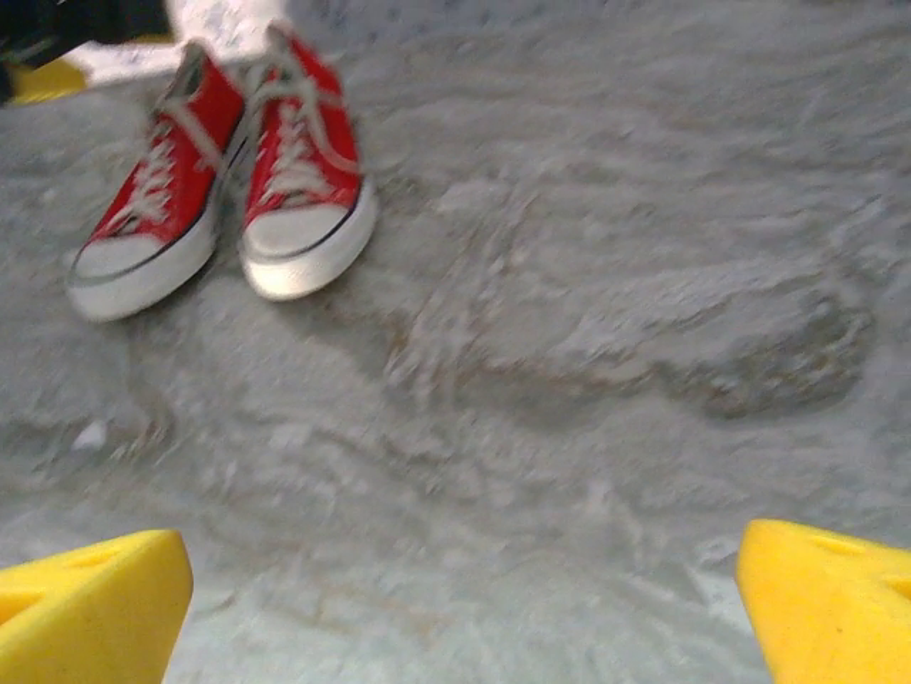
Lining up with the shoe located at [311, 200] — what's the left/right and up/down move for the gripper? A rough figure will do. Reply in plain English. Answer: Go 10cm to the left and 0cm up.
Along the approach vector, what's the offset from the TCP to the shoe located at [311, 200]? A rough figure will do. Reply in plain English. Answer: Approx. 30cm.
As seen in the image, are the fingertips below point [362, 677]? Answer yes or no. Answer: No.
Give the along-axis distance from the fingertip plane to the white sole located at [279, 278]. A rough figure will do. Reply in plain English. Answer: Still 25cm.
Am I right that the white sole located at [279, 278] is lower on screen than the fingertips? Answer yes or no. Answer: No.
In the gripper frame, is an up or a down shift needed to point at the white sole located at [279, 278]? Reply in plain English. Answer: The gripper should go down.
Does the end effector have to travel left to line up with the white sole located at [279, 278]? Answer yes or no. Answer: Yes
